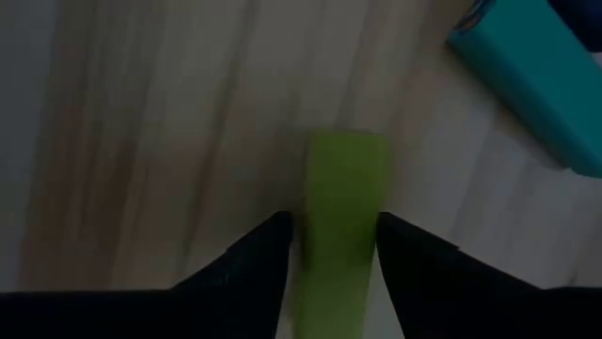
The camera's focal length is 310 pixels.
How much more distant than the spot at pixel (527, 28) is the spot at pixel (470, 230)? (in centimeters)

2.7

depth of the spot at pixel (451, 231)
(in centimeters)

10.7

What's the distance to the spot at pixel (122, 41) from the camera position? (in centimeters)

8.0

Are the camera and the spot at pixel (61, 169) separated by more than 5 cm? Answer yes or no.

yes

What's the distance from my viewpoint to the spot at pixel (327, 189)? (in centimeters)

9.3

